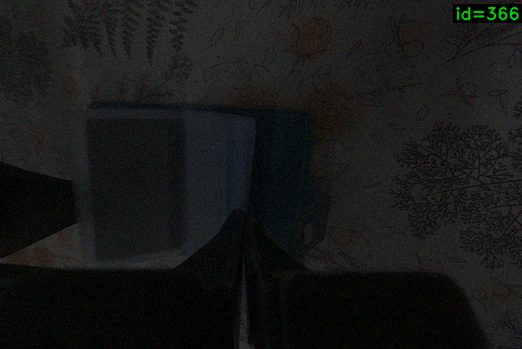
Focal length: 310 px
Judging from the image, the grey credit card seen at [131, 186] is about 0.083 metres long.
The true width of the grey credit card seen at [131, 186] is 0.050 metres.
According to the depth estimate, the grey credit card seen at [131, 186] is 0.180 metres from the camera.
